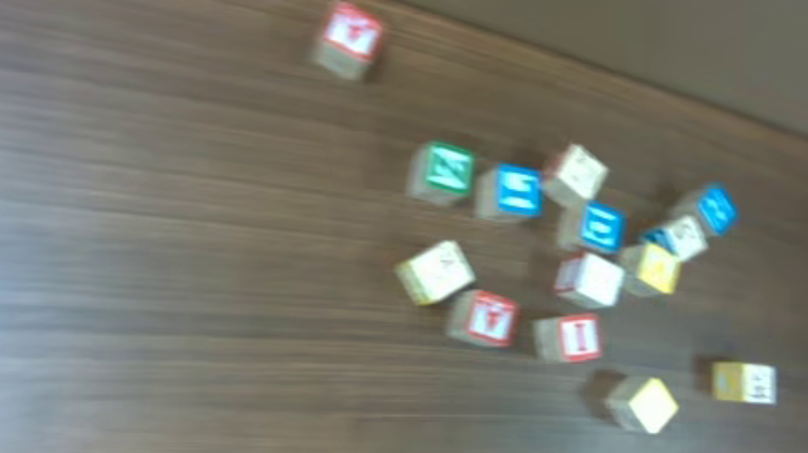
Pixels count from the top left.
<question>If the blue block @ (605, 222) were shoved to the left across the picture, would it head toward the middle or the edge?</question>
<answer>the middle</answer>
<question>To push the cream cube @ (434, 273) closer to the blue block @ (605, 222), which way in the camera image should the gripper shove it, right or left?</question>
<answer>right</answer>
